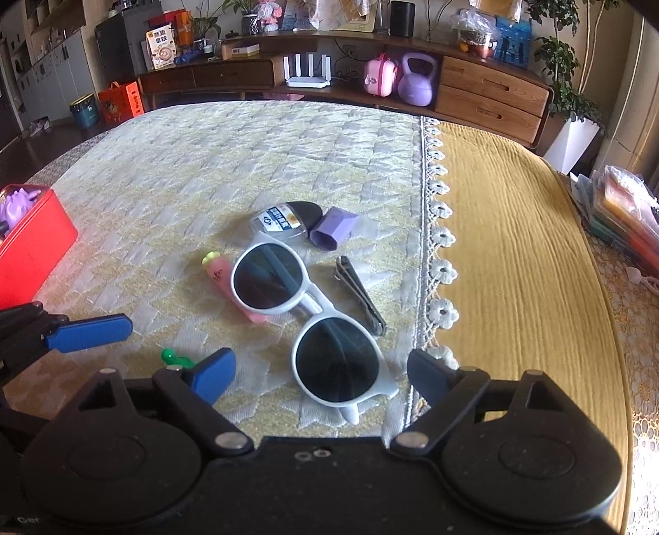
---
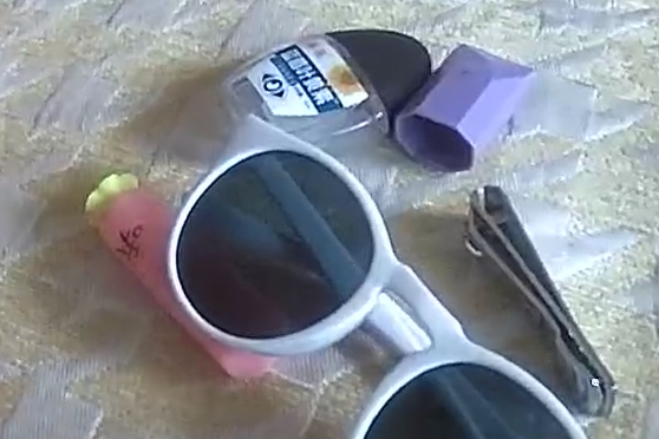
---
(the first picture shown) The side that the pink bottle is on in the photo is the left.
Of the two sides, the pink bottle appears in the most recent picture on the left.
